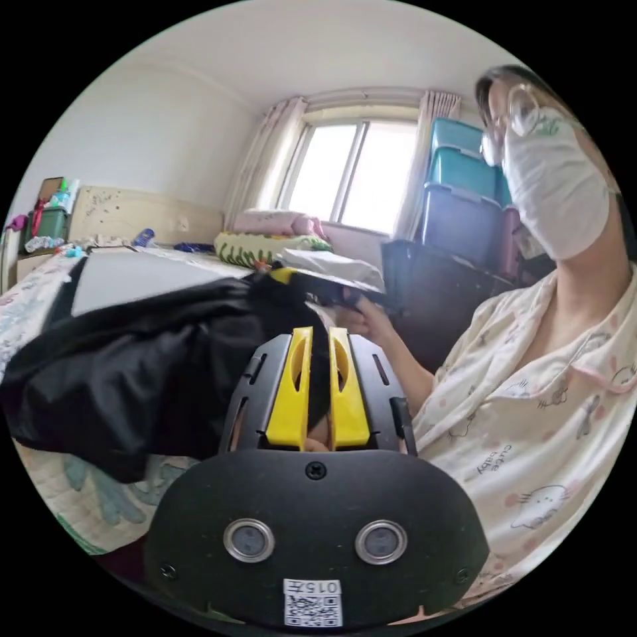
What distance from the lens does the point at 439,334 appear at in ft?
3.695

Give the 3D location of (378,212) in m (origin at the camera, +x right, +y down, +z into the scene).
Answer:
(0.724, -1.410, 2.035)

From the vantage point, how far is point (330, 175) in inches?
88.27

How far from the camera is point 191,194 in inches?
82.02

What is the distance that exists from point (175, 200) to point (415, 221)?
10.708 feet

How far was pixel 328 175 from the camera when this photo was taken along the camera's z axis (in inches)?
88.81

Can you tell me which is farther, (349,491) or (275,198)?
(275,198)

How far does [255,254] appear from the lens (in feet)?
5.037

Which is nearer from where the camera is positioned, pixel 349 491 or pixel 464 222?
pixel 349 491

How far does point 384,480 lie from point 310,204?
3.085 metres

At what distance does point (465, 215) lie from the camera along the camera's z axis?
2.784 ft

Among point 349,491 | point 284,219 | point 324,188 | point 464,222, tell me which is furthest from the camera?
point 324,188

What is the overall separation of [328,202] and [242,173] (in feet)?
5.212

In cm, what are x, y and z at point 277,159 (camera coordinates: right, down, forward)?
(-68.1, -259.4, 219.5)

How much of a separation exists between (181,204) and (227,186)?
0.951 meters

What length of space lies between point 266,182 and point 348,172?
1.211 metres

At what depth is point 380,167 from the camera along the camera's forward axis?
1875 mm

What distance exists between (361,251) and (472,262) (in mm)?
1190

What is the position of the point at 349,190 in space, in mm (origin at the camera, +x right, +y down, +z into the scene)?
(386, -1830, 2133)

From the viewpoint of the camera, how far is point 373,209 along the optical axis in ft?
6.734

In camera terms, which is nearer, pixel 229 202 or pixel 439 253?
pixel 439 253

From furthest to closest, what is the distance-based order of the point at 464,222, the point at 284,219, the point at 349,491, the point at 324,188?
the point at 324,188, the point at 284,219, the point at 464,222, the point at 349,491

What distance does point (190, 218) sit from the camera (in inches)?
88.88
